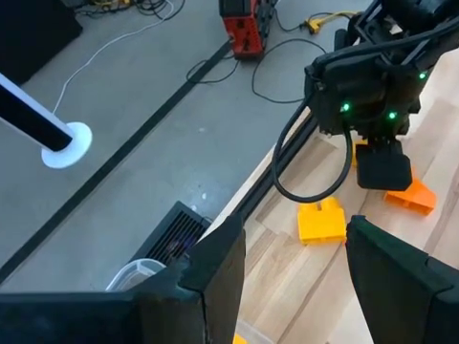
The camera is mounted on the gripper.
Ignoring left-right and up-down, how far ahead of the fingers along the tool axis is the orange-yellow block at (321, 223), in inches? 11.0
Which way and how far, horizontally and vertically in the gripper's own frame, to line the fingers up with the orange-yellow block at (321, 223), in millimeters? 61 right, then 151 down
